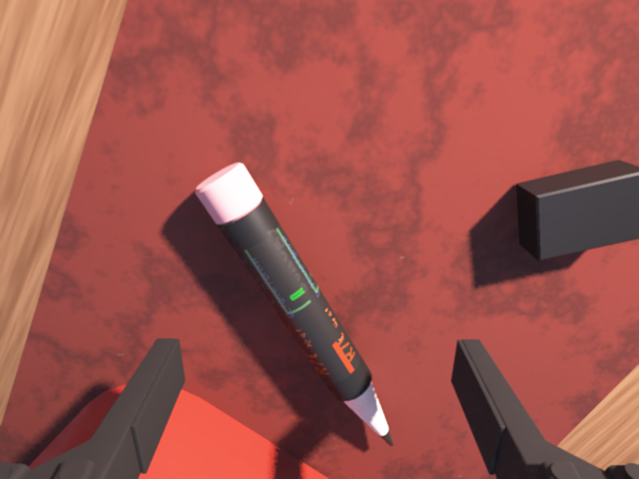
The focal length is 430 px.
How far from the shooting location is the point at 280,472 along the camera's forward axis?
184mm

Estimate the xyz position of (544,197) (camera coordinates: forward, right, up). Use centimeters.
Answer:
(13.3, 7.1, 1.3)

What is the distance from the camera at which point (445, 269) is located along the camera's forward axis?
160mm

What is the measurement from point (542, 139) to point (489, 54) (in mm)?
34

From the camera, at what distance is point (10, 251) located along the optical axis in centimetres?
15.2

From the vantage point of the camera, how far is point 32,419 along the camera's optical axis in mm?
184

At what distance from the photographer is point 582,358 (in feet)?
0.59

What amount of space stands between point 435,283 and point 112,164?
0.12 meters

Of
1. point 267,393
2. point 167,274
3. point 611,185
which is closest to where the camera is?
point 611,185

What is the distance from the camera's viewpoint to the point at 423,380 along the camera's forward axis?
7.14 inches

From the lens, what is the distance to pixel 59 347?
169 millimetres

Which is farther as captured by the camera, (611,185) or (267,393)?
(267,393)

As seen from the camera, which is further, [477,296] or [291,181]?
[477,296]

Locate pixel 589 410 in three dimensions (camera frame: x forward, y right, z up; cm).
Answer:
(19.1, 12.1, -7.7)

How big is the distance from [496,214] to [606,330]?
0.244ft

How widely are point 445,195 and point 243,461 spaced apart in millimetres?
133

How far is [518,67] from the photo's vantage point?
0.433 feet
